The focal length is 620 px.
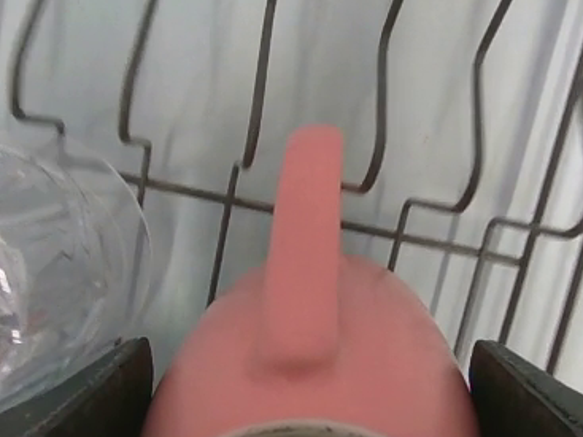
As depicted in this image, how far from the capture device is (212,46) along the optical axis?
0.761 ft

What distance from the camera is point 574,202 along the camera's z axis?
0.229m

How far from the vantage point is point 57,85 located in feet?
0.773

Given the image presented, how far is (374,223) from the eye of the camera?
234mm

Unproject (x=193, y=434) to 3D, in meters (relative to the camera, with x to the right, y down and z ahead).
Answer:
(-0.016, 0.034, 0.097)

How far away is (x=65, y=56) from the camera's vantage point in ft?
0.770

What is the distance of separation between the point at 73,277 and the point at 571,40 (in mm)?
186

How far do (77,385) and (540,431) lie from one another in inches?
3.17

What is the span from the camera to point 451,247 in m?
0.232

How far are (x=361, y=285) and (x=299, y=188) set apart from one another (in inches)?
0.97

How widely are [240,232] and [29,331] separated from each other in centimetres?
10.6

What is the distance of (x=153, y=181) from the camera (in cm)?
23.5

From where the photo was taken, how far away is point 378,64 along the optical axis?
0.230m

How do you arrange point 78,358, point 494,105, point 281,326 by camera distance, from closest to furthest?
point 281,326
point 78,358
point 494,105

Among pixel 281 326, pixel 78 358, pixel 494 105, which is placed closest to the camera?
pixel 281 326

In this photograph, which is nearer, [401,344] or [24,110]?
[401,344]

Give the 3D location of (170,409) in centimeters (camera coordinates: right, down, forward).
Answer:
(-2.1, 3.3, 10.7)

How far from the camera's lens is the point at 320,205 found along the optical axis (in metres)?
0.122

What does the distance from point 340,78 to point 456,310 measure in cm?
9.7

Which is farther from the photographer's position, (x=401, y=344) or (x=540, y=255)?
(x=540, y=255)

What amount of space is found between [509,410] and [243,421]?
52mm

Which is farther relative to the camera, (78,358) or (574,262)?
(574,262)

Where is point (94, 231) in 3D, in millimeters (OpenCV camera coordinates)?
(-57, 4, 182)
